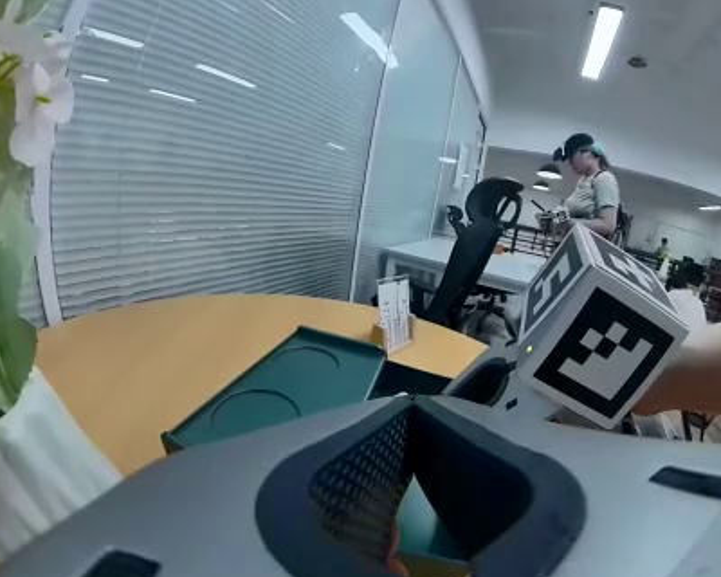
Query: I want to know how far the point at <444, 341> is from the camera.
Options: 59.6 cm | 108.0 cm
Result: 59.6 cm
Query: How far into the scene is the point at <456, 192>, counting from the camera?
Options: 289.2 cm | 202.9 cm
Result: 289.2 cm
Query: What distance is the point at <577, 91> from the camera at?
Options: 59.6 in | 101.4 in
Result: 101.4 in
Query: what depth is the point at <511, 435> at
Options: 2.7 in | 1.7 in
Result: 2.7 in
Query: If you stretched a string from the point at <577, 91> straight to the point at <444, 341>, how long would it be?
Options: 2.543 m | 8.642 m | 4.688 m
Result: 4.688 m
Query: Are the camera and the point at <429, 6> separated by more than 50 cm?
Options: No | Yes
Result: Yes
